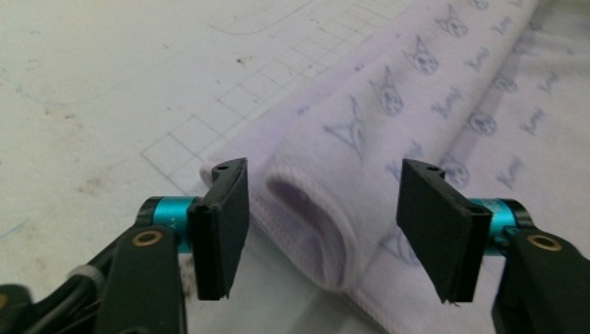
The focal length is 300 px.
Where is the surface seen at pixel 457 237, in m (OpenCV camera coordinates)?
(0.038, 0.016, 0.071)

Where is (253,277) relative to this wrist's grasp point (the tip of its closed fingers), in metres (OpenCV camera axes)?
(-0.028, 0.043, 0.024)

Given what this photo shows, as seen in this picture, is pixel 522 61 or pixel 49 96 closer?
pixel 49 96

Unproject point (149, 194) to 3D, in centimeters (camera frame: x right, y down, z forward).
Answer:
(-7.6, 1.4, 15.7)

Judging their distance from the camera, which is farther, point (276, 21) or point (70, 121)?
point (276, 21)

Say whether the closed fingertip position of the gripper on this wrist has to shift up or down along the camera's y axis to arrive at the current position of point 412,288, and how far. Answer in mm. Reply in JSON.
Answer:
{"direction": "down", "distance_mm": 43}

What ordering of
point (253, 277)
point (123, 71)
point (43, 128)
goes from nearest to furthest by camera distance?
point (253, 277)
point (43, 128)
point (123, 71)

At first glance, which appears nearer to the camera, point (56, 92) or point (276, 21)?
point (56, 92)

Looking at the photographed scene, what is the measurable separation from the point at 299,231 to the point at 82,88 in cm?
17.7

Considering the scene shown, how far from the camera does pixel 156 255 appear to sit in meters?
0.061

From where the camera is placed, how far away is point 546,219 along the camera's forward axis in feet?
0.557

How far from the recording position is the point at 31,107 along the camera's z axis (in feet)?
0.597

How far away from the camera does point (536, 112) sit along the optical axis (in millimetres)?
223

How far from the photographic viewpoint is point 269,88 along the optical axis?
0.690 ft

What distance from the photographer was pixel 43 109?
7.18 inches

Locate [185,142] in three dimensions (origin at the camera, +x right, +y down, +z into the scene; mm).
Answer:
(-64, -14, 178)

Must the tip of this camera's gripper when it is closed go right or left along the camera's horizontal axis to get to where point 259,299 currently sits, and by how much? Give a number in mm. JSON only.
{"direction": "left", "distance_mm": 25}

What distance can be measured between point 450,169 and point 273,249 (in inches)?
4.64

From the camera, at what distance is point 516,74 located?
24.6cm

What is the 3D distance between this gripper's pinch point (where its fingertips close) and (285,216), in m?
0.019

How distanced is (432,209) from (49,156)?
19.1 centimetres

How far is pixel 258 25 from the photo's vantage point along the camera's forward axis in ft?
0.830

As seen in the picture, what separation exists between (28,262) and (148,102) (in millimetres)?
106

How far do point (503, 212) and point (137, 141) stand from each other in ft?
0.581

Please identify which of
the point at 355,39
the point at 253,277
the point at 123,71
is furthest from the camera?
the point at 355,39

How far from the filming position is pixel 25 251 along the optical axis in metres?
0.135

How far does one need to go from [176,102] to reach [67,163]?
0.228 feet
